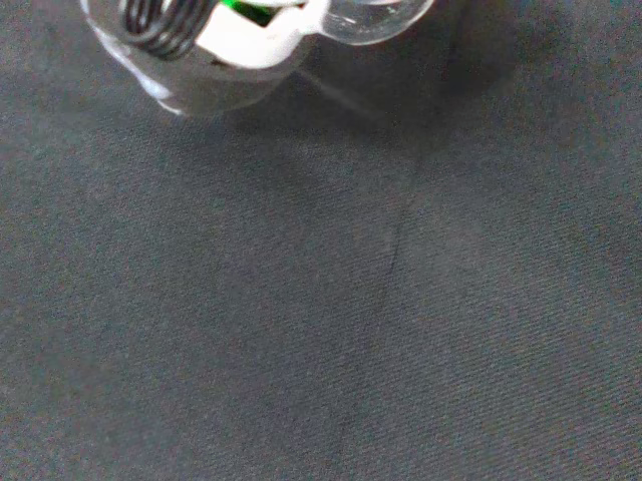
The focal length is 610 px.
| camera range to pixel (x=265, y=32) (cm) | 10 |
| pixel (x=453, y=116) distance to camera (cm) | 14 |
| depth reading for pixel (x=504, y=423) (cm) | 12 |
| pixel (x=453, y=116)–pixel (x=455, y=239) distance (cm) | 3 |
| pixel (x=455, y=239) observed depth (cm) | 13 |
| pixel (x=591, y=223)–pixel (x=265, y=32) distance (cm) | 8 |
